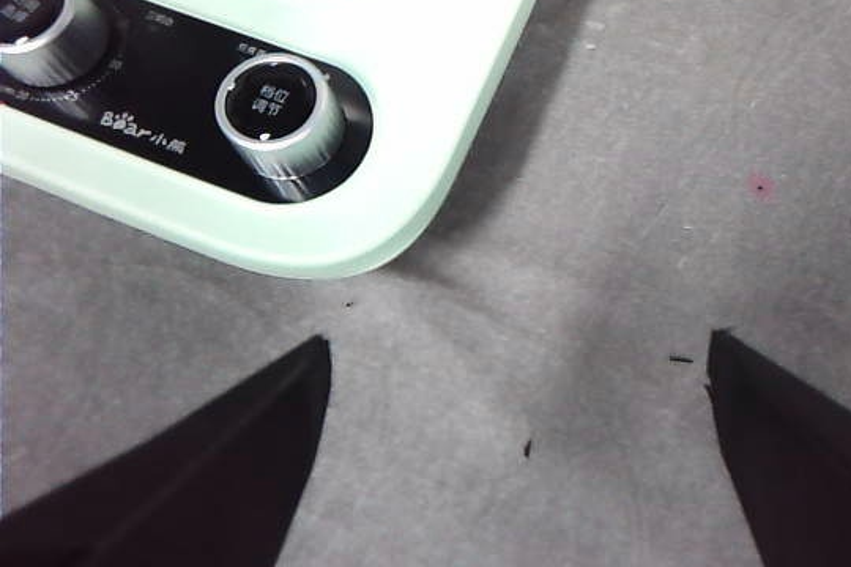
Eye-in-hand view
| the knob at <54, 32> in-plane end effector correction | left by 14.0 cm, up by 3.8 cm |
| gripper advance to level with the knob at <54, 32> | 11.3 cm |
